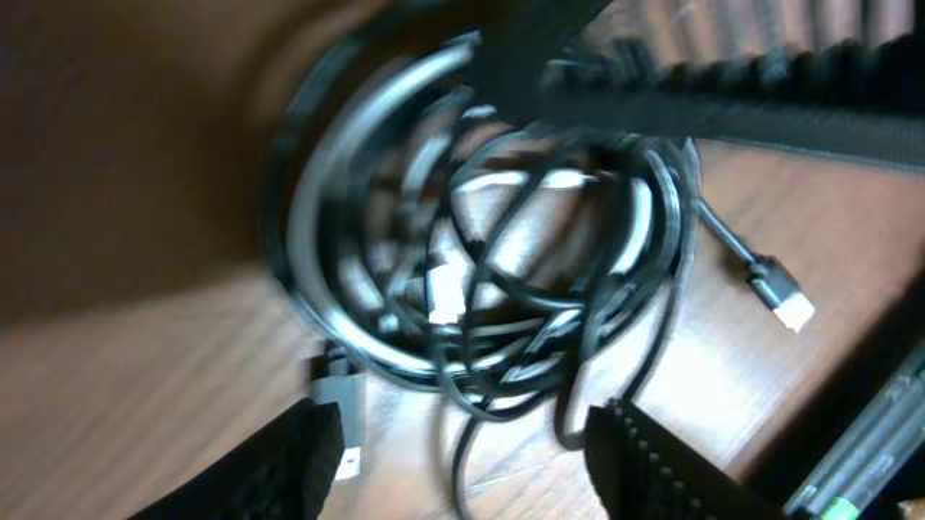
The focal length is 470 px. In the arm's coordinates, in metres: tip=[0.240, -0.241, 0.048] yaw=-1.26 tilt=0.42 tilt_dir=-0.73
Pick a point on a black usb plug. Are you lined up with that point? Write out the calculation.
Black usb plug: at (336, 376)
Spot straight below the gripper: (400, 330)
Gap right in the picture ≈ -0.019 m
Gap up in the picture ≈ -0.014 m
Picture right, in the arm's axes = (cos(yaw), sin(yaw)) = (cos(-1.26), sin(-1.26)) = (0.306, -0.952)
Picture up, in the arm's axes = (-sin(yaw), cos(yaw)) = (0.952, 0.306)
Move = gap right * picture right + gap up * picture up = -0.019 * (0.306, -0.952) + (-0.014) * (0.952, 0.306) = (-0.019, 0.014) m
New position = tip + move = (0.240, -0.241) + (-0.019, 0.014) = (0.221, -0.227) m
Length of the move = sqrt((-0.019)^2 + 0.014^2) = 0.024 m
Lined up (within 0.02 m)? 0.024 >= 0.02, so no
